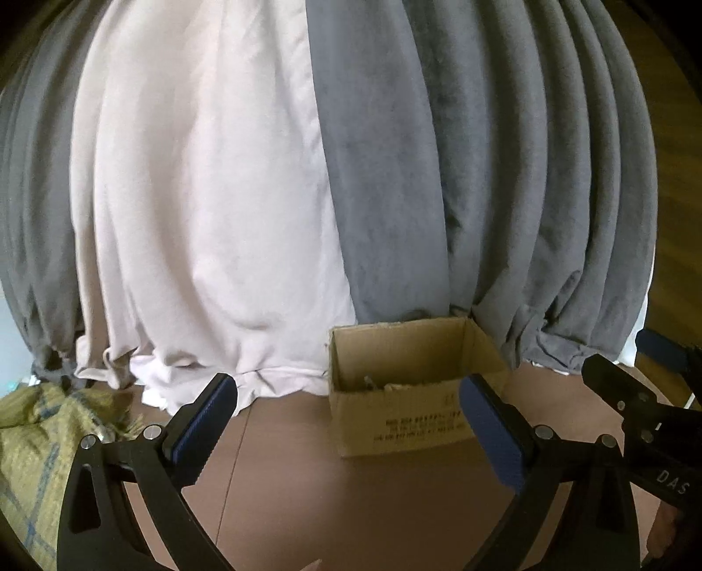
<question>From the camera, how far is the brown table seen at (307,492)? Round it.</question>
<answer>0.30 m</answer>
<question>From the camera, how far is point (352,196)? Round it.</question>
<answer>0.38 m</answer>
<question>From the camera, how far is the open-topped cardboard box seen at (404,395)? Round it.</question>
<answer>0.29 m</answer>
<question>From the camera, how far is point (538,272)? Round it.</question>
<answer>0.42 m</answer>
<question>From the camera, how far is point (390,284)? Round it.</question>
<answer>0.42 m</answer>
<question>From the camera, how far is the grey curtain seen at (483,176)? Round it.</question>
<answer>0.31 m</answer>
